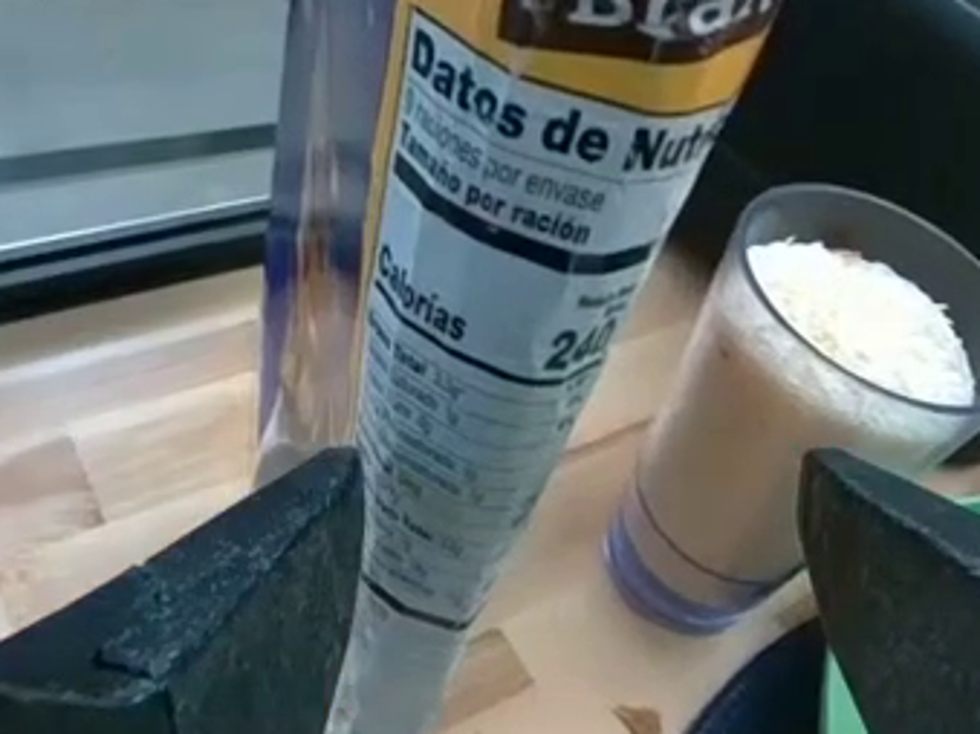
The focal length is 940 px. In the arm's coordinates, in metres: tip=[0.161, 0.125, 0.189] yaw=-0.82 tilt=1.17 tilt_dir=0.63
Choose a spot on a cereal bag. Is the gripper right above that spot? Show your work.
Cereal bag: pixel (550, 229)
Spot straight below the gripper: below the picture
Gap right in the picture ≈ -0.015 m
Gap up in the picture ≈ -0.002 m
Picture right, in the arm's axes = (cos(yaw), sin(yaw)) = (cos(-0.82), sin(-0.82)) = (0.682, -0.731)
Picture up, in the arm's axes = (-sin(yaw), cos(yaw)) = (0.731, 0.682)
Move = gap right · picture right + gap up · picture up = -0.015 · (0.682, -0.731) + (-0.002) · (0.731, 0.682) = (-0.012, 0.010) m
Goal = tip + move = (0.161, 0.125) + (-0.012, 0.010) = (0.149, 0.135) m
Length of the move = √((-0.012)² + 0.010²) = 0.016 m
Lined up (within 0.02 m)? 0.016 < 0.02, so yes
